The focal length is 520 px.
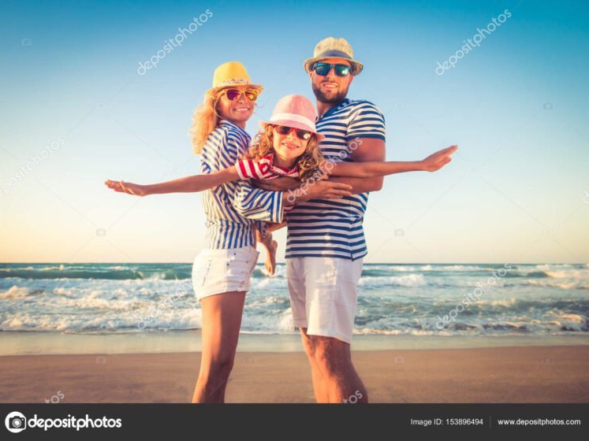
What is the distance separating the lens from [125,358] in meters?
6.68

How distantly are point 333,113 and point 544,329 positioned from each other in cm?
777

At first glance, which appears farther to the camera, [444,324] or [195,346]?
[444,324]

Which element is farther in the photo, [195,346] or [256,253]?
[195,346]

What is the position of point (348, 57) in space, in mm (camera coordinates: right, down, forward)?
(336, -1007, 3243)

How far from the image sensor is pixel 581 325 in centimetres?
937

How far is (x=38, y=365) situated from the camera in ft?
20.7

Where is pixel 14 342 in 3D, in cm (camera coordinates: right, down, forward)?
(-401, 176, 750)

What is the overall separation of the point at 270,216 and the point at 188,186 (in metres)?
0.46

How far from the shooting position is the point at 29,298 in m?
11.3

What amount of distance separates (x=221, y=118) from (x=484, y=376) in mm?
4618

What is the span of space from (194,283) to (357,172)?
110 centimetres

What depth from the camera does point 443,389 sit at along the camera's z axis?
5631 mm

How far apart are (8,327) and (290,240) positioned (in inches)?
289

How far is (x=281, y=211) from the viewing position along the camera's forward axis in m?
2.78

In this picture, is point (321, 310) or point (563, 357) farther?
point (563, 357)

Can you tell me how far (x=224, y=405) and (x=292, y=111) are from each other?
1.66 meters

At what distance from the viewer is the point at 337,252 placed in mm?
2835

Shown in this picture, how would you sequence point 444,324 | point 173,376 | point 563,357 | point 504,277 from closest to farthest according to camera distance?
point 173,376 < point 563,357 < point 444,324 < point 504,277

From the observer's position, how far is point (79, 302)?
1081cm

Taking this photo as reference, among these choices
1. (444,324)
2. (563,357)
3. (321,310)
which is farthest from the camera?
(444,324)

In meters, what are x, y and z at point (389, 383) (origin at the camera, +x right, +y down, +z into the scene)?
(1.05, 1.79, 5.77)

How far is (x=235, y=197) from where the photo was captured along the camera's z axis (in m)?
2.85
